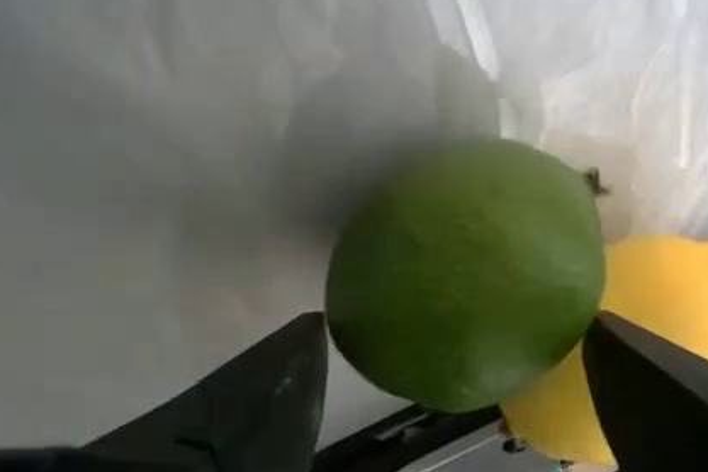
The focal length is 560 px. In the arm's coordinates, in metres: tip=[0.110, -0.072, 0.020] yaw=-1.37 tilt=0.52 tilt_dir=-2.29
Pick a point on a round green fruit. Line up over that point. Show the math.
Round green fruit: at (466, 272)
Where the gripper would land: (458, 339)
Error right in the picture ~ -0.001 m
Error up in the picture ~ 0.023 m
Picture right, in the arm's axes = (cos(yaw), sin(yaw)) = (cos(-1.37), sin(-1.37)) = (0.199, -0.980)
Picture up, in the arm's axes = (-sin(yaw), cos(yaw)) = (0.980, 0.199)
Move = error right * picture right + error up * picture up = -0.001 * (0.199, -0.980) + 0.023 * (0.980, 0.199) = (0.022, 0.006) m
Goal = tip + move = (0.110, -0.072) + (0.022, 0.006) = (0.132, -0.066) m
Distance to move = sqrt(0.022**2 + 0.006**2) = 0.023 m
Lined up to begin with (within 0.02 m)? 0.023 >= 0.02, so no
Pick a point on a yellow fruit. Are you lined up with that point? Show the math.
Yellow fruit: at (678, 326)
Where the gripper would land: (458, 339)
Error right in the picture ~ 0.049 m
Error up in the picture ~ -0.006 m (as if seen from straight overhead; perspective puts the point's pixel above the landing spot)
Picture right, in the arm's axes = (cos(yaw), sin(yaw)) = (cos(-1.37), sin(-1.37)) = (0.199, -0.980)
Picture up, in the arm's axes = (-sin(yaw), cos(yaw)) = (0.980, 0.199)
Move = error right * picture right + error up * picture up = 0.049 * (0.199, -0.980) + (-0.006) * (0.980, 0.199) = (0.004, -0.049) m
Goal = tip + move = (0.110, -0.072) + (0.004, -0.049) = (0.114, -0.121) m
Distance to move = sqrt(0.004**2 + (-0.049)**2) = 0.049 m
Lined up (within 0.02 m)? 0.049 >= 0.02, so no
